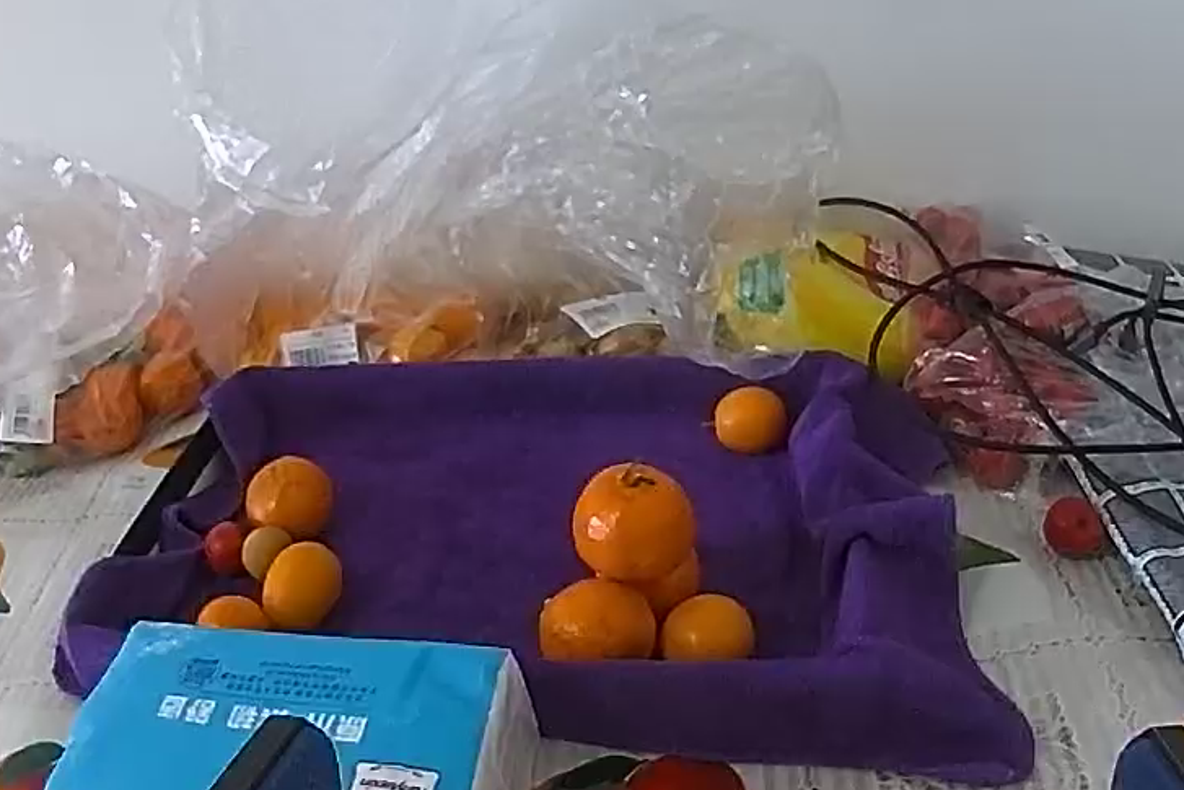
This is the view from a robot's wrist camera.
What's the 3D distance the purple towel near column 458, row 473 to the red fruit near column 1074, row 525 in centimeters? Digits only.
29.3
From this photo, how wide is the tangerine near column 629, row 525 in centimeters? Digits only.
4.4
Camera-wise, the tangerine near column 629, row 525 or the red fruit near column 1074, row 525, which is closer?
tangerine
